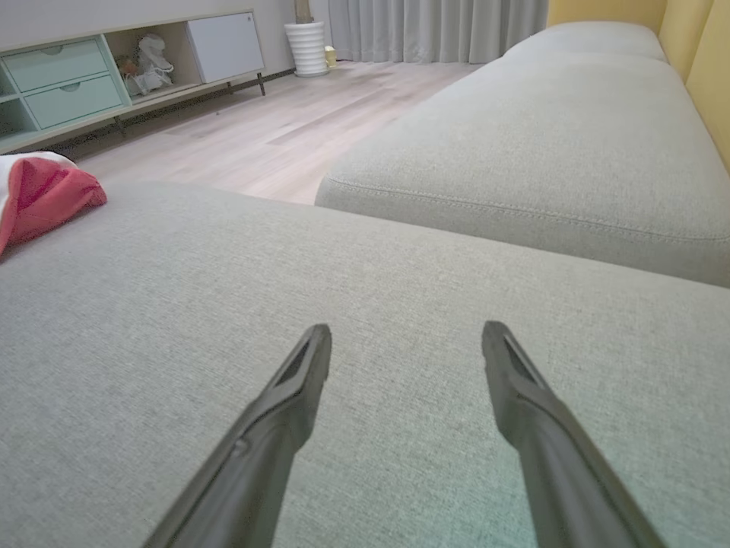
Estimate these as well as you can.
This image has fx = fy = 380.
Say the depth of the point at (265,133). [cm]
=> Around 199.1 centimetres
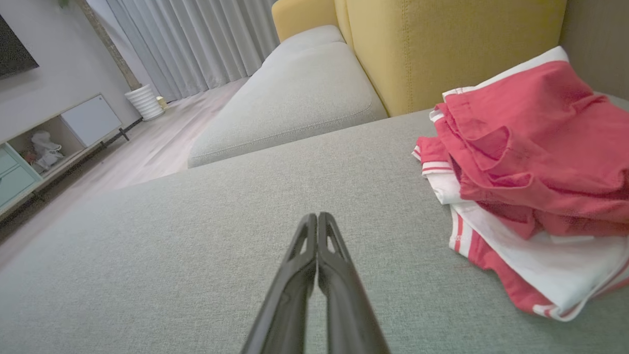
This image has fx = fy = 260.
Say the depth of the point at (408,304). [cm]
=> Around 17.6 centimetres
